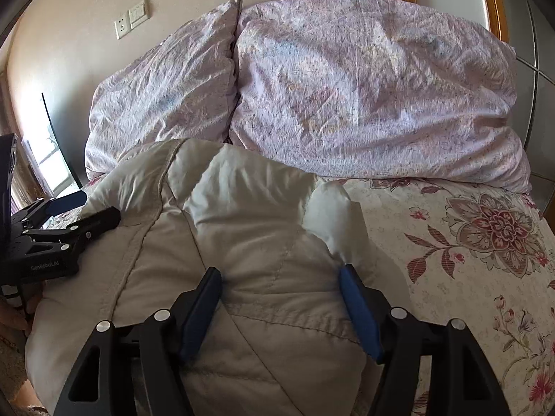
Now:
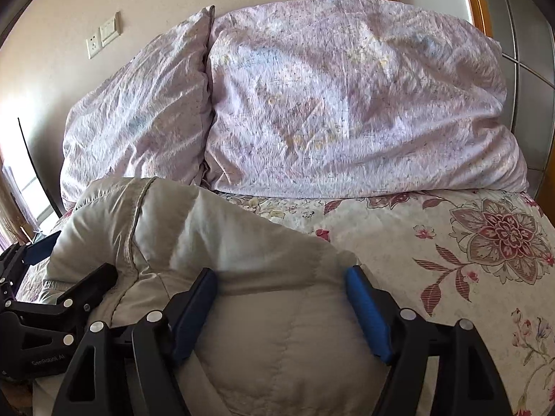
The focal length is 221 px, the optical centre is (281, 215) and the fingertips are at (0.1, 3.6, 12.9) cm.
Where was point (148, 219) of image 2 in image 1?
[180, 162]
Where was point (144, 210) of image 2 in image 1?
[178, 156]
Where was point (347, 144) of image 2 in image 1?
[356, 131]
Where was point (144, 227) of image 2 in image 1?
[176, 168]
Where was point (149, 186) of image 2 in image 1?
[184, 141]
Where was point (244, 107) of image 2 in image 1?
[267, 92]
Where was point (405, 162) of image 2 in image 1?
[407, 150]
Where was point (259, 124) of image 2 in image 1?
[279, 108]
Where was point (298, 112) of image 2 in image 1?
[314, 99]
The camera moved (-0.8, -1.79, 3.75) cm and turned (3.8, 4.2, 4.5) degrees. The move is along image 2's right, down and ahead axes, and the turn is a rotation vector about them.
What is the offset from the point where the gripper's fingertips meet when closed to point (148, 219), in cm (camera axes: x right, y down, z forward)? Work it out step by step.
In image 1: (180, 162)
Lens distortion: too large to triangulate
Depth ≈ 12.0 cm
Right of the camera ≈ -8.4 cm
Down from the camera ≈ 0.2 cm
From the fingertips = (right, down, depth) − fingertips = (-8.4, 0.2, 12.0) − (0.1, 3.6, 12.9) = (-8.5, -3.4, -0.9) cm
Between the fingers? no
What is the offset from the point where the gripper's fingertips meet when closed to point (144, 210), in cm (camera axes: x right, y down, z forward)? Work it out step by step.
In image 1: (178, 156)
Lens distortion: too large to triangulate
Depth ≈ 12.2 cm
Right of the camera ≈ -8.8 cm
Down from the camera ≈ -0.4 cm
From the fingertips = (right, down, depth) − fingertips = (-8.8, -0.4, 12.2) − (0.1, 3.6, 12.9) = (-8.9, -4.0, -0.7) cm
Between the fingers? no
